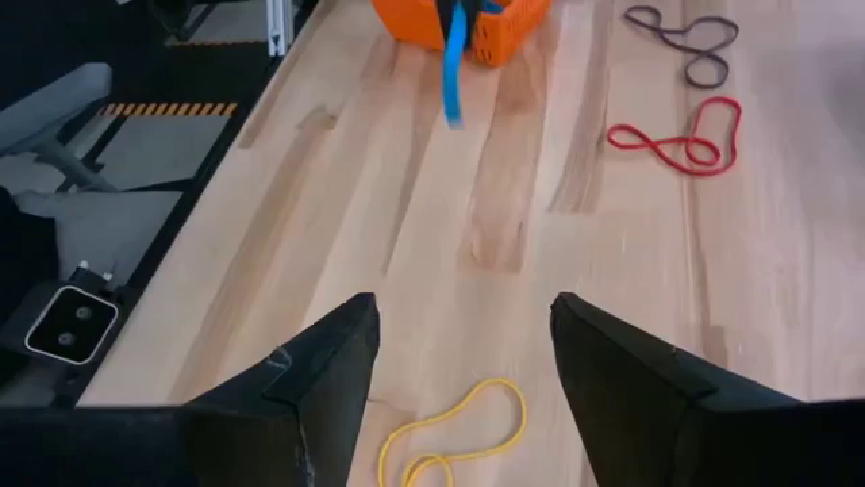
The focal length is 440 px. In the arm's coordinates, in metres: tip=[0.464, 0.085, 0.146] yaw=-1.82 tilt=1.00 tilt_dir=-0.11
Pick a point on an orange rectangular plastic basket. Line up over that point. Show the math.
Orange rectangular plastic basket: pixel (407, 20)
Spot straight below the gripper: (514, 439)
Gap right in the picture ~ -0.053 m
Gap up in the picture ~ 0.339 m
Picture right, in the arm's axes = (cos(yaw), sin(yaw)) = (cos(-1.82), sin(-1.82)) = (-0.247, -0.969)
Picture up, in the arm's axes = (-sin(yaw), cos(yaw)) = (0.969, -0.247)
Move = gap right * picture right + gap up * picture up = -0.053 * (-0.247, -0.969) + 0.339 * (0.969, -0.247) = (0.342, -0.032) m
New position = tip + move = (0.464, 0.085) + (0.342, -0.032) = (0.806, 0.053) m
Distance to move = sqrt(0.342**2 + (-0.032)**2) = 0.343 m
Lined up before moving (within 0.02 m)? 0.343 >= 0.02, so no
